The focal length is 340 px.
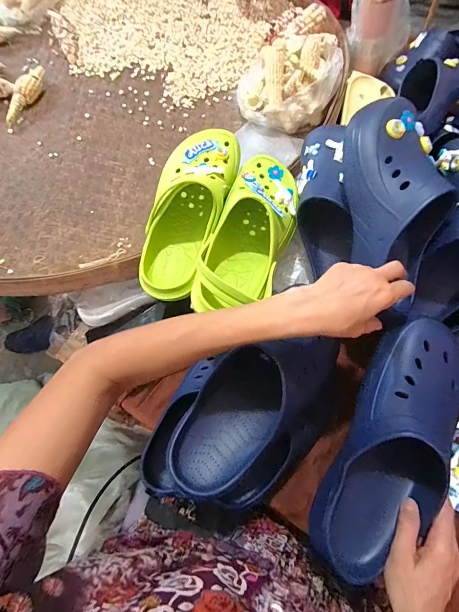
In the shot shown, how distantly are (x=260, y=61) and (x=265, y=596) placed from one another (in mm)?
931

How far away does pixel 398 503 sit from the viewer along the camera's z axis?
395 mm

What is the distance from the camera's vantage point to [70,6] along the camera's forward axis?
103.2 centimetres

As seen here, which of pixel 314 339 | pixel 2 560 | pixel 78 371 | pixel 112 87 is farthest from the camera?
pixel 112 87

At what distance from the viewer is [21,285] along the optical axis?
54.7 cm

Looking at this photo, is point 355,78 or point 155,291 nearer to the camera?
point 155,291

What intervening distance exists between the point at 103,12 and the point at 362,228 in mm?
1118

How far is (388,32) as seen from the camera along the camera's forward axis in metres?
0.72

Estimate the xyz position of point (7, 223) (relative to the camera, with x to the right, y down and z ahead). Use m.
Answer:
(-0.465, -0.174, 0.722)

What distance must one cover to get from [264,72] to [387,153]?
475mm

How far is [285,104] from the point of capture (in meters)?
0.68

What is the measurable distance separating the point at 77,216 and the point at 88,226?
0.139 ft

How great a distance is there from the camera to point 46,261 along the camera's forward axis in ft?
2.16

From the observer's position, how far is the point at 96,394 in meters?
0.31

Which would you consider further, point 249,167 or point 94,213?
point 94,213

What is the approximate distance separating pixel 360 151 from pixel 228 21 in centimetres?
81.3

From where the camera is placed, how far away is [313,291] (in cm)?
33.3

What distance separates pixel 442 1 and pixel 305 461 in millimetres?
2613

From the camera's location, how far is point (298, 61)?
670mm

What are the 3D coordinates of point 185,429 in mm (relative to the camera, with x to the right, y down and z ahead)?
(-51, 145, 408)

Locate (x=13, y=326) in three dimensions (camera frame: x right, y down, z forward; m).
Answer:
(-0.909, 0.082, 1.470)

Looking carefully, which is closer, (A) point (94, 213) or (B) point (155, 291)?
(B) point (155, 291)

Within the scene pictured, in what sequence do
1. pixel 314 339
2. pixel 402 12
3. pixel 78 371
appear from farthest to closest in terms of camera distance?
pixel 402 12 > pixel 314 339 > pixel 78 371
